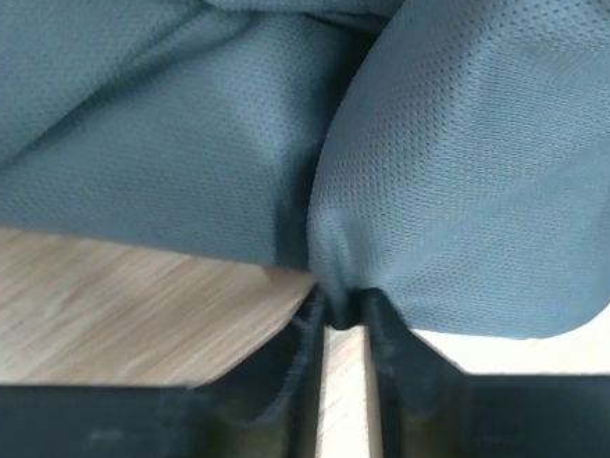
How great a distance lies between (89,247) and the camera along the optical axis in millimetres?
136

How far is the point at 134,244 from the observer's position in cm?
13.2

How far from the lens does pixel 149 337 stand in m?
0.144

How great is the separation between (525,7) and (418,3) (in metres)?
0.024

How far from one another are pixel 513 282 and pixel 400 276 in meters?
0.034

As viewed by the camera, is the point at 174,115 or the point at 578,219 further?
the point at 578,219

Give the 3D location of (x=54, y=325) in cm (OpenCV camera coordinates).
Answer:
(-6.0, 2.3, 13.6)

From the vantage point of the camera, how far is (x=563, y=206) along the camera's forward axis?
0.138m

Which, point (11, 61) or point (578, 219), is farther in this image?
point (578, 219)

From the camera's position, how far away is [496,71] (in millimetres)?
96

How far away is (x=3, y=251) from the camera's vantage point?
13.1 centimetres

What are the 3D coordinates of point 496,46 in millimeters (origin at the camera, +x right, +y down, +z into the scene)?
(34, -32, 93)

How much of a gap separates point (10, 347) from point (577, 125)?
0.137m

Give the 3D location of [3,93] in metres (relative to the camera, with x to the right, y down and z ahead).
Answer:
(-0.055, -0.025, 0.106)

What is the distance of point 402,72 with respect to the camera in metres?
0.105

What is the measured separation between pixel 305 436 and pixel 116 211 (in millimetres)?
70

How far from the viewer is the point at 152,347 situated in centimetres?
14.4

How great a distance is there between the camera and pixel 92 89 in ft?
0.366

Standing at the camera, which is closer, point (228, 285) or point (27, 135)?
point (27, 135)

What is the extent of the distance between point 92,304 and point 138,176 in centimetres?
3.7

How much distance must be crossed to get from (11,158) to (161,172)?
0.028 meters
